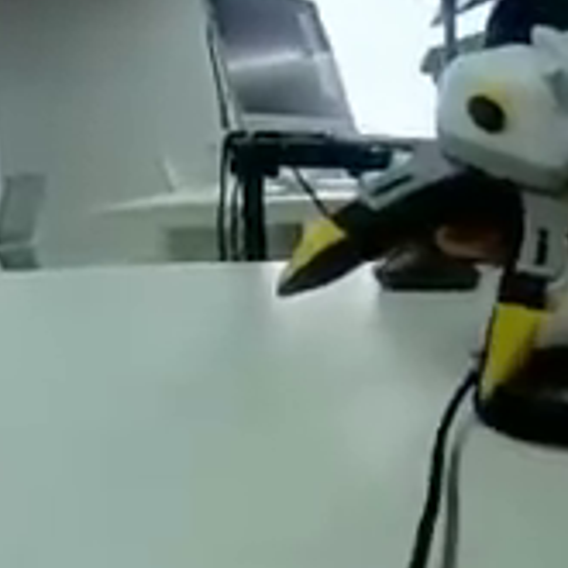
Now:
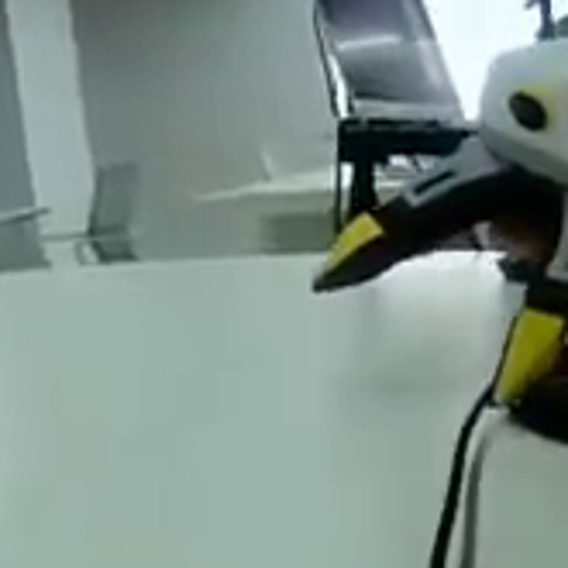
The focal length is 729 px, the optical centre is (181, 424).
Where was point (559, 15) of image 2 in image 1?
[463, 33]
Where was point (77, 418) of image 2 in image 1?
out of view
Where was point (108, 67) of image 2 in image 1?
[19, 77]
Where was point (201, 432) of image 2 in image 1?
[53, 426]
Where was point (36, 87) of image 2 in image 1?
out of view
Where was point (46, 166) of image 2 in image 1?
out of view
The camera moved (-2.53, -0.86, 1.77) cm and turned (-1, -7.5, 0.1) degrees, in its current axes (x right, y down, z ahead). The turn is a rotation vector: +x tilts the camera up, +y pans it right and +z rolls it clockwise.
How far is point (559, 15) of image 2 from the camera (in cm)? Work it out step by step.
Match in image 1: (463, 33)
Lens distortion: too large to triangulate
Depth ≈ 136.6 cm
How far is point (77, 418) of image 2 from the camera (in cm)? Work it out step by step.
Match in image 1: out of view, so can't triangulate
Depth ≈ 38.1 cm
